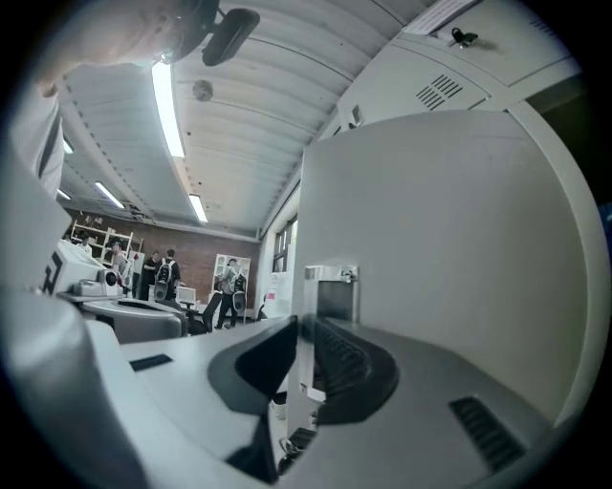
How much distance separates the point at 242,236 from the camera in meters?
4.205

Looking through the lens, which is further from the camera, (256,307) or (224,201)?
(256,307)

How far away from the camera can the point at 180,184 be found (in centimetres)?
193.6

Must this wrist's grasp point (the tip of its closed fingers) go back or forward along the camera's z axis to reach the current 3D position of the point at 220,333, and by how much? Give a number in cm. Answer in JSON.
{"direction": "back", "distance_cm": 4.1}

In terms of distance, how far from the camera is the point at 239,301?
113.06 inches

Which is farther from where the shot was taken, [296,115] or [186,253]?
[186,253]

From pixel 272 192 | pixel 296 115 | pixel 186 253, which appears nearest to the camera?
pixel 296 115

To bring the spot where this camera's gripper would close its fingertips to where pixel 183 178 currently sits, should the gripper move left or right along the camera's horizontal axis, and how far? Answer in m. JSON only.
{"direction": "left", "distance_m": 2.147}

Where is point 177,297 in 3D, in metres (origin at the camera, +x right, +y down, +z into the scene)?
(-2.935, 1.187, 2.491)

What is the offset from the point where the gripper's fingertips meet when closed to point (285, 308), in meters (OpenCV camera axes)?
(-0.194, 0.518, 1.127)

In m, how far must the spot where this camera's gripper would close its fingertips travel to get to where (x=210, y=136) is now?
2.344

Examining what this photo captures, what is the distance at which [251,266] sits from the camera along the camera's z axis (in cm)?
423.5

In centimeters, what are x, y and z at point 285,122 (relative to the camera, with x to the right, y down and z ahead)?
(-25.7, -141.5, 136.5)

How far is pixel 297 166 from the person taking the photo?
1.937 metres

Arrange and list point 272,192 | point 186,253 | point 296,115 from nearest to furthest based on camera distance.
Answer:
point 296,115 < point 272,192 < point 186,253

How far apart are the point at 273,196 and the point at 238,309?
253.7 centimetres

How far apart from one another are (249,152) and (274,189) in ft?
2.943

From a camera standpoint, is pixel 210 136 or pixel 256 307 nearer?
pixel 210 136

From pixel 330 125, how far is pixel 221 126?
4.306ft

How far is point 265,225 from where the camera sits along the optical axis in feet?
12.691

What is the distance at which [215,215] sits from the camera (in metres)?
3.514

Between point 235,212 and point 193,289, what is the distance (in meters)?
2.110

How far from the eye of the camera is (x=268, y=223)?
362.0 cm

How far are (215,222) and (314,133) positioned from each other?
3.821 metres

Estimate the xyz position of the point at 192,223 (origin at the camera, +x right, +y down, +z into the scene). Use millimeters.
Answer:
(-3422, -626, 3615)

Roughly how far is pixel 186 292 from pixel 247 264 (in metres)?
1.883

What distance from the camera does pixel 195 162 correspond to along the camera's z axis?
71.01 inches
